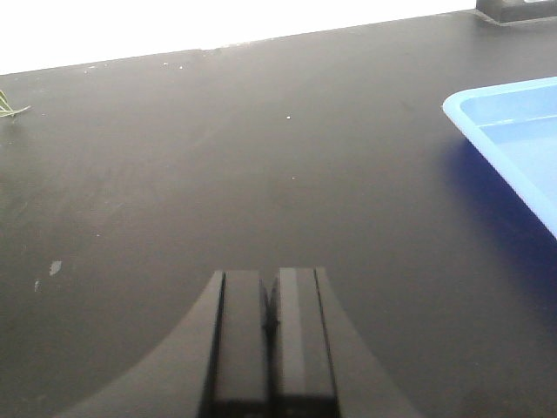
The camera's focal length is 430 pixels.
in the picture how much farther away point (171,98) is than point (406,288)
Report lengths in m.
=> Depth difference is 0.298 m.
Report the depth value at point (83,188). Report lengths in m.
=> The camera is 0.414 m from point (83,188).
Is point (148,36) farther from the camera than point (474,397), or is it the other way around?
=> It's point (148,36).
Next, the distance between point (83,188) and point (179,46). Report lengths in m.
=> Around 0.390 m, point to point.
Could you estimate how far point (53,269) is from the camera, in m?
=> Depth: 0.325 m.
What's the camera's distance to point (179,46), in m?
=> The camera is 0.721 m from point (179,46).
What's the distance between point (148,36) and point (53,269), in m?
=> Estimated: 0.498 m.
So how far is point (474,397) from point (171,98), in m?
=> Straight line: 0.476 m.
